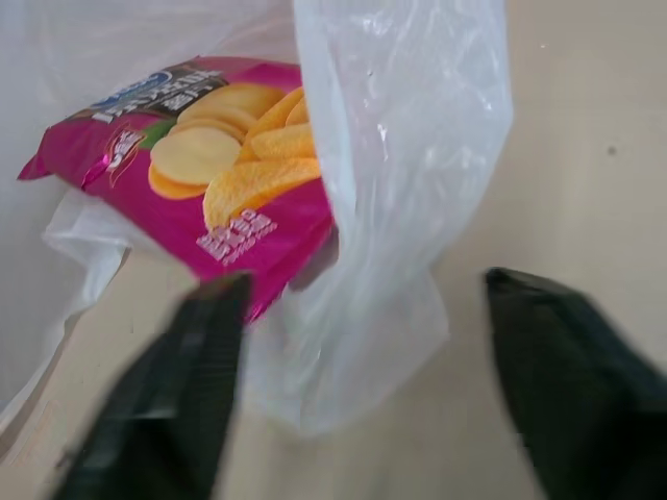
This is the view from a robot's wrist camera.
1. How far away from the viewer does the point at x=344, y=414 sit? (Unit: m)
~0.12 m
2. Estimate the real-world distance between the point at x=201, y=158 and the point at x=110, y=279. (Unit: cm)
~8 cm
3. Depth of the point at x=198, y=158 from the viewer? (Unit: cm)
~16 cm
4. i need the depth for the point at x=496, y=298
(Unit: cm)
~9 cm
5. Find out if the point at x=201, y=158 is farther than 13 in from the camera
no
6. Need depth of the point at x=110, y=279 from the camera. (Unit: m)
~0.19 m
